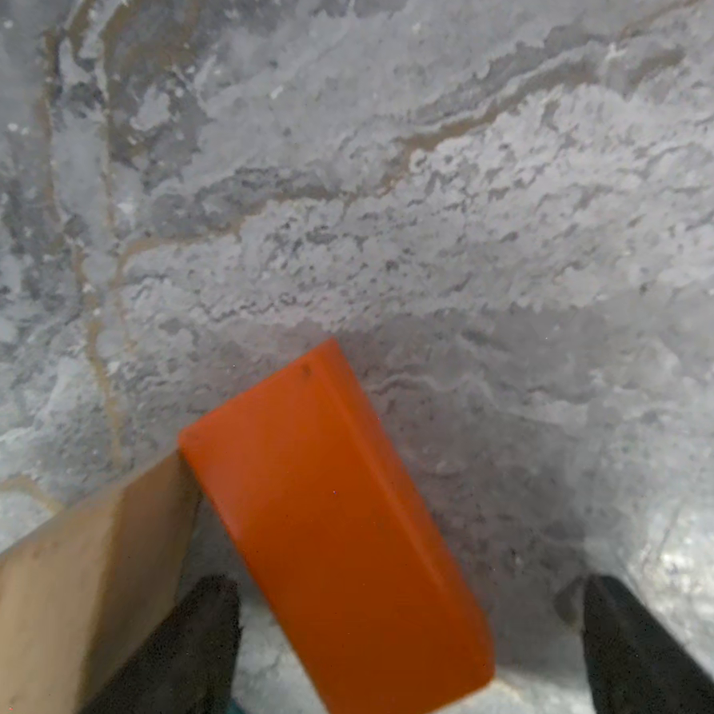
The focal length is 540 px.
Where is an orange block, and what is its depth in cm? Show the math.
Pixel: (291, 456)
Endpoints: (254, 387), (430, 711)
Size in pixels = sqrt((430 - 254)^2 + (711 - 387)^2) = 369 px
Real size ≈ 5.9 cm
Distance from the camera = focal length * real size / size in pixels = 540 * 5.9 / 369 = 8.6 cm
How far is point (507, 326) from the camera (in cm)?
9.7
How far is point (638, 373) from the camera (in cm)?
9.5
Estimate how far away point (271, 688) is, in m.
0.110
